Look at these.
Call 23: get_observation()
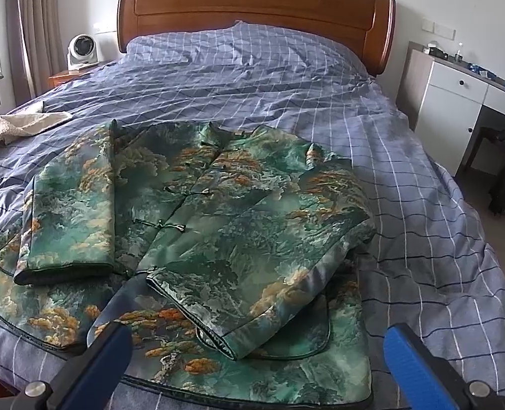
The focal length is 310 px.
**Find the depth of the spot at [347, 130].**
824 mm

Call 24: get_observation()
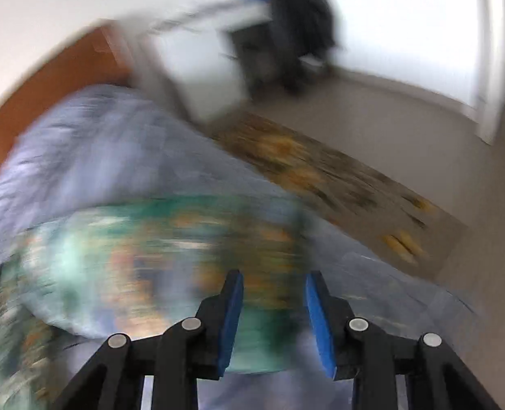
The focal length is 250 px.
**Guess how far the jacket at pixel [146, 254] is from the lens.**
211 mm

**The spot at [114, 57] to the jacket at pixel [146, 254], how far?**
1799 mm

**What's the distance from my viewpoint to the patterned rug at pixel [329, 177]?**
1057 mm

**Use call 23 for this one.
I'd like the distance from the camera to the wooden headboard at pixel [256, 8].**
1613 mm

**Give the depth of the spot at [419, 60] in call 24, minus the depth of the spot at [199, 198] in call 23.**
671 mm

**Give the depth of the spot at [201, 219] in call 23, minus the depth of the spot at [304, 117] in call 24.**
-1037 mm

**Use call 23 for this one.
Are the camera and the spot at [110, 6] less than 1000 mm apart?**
nope

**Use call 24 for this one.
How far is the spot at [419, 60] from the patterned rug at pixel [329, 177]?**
1105 mm

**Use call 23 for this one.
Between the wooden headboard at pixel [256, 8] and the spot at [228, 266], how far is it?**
1821 mm

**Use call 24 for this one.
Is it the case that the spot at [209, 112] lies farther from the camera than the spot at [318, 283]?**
yep

